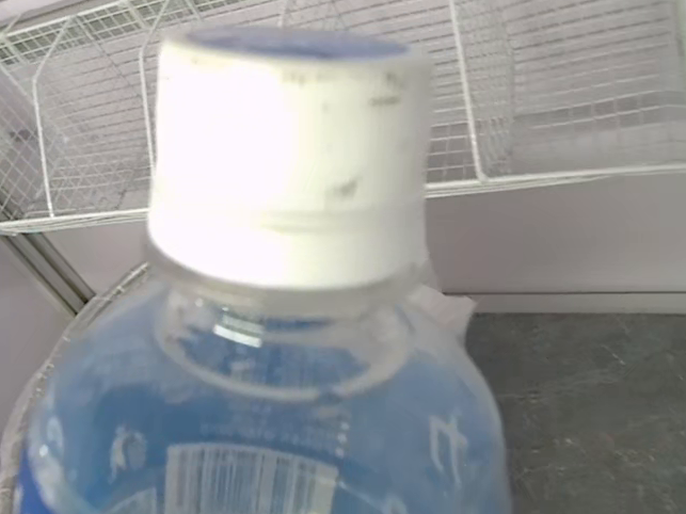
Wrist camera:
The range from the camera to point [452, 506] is 7.8 cm.
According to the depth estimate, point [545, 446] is 63.7 cm from the camera.
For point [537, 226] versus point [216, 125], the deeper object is point [537, 226].
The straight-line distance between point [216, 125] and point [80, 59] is 62.1 cm.
